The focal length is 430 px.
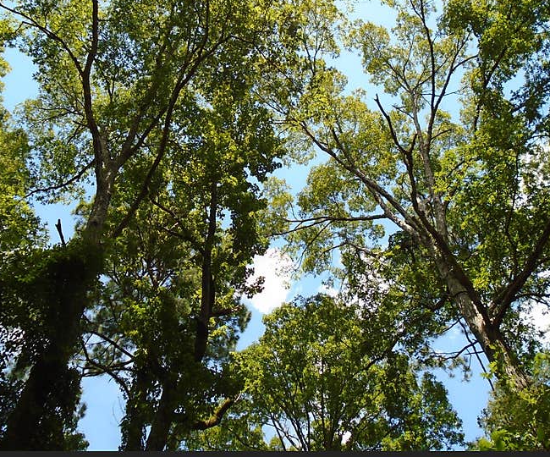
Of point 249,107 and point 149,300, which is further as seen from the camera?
point 249,107

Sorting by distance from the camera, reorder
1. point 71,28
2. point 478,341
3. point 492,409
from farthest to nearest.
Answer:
1. point 71,28
2. point 478,341
3. point 492,409

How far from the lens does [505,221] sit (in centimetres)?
1005

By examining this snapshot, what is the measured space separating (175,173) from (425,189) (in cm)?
866

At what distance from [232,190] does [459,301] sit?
648cm

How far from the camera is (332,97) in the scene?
14.6m

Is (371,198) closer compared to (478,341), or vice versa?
(478,341)

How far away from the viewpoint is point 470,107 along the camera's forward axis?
50.3ft

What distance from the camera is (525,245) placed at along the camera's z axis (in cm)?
997

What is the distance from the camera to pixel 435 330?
13.3 m

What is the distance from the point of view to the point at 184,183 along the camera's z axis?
13.0 metres

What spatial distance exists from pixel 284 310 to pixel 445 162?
7.61 meters

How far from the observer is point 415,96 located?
51.2 feet

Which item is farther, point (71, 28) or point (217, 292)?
point (217, 292)

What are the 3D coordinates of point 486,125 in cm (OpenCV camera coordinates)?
(502, -245, 995)

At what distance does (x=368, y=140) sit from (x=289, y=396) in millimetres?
8803

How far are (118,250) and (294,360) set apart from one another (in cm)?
644

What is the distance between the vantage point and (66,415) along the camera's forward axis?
28.0 feet

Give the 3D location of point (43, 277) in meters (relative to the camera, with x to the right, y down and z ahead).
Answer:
(-4.59, 0.95, 8.59)

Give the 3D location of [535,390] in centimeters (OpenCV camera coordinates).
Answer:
(411, 254, 687)

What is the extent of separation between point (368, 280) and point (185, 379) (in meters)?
7.08

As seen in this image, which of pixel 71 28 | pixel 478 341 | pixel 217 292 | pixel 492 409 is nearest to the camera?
pixel 492 409

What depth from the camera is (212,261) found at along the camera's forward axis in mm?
12568
